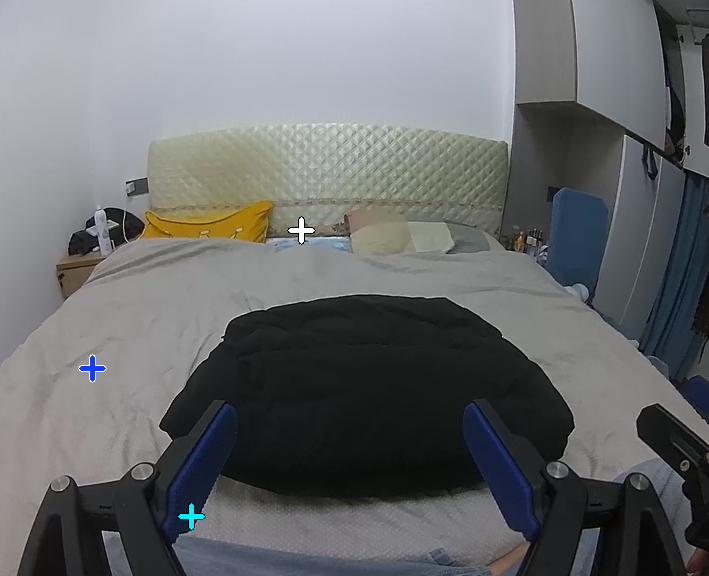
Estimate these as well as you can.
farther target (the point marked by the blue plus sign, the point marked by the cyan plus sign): the point marked by the blue plus sign
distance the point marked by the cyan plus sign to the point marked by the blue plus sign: 71 cm
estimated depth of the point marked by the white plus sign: 147 cm
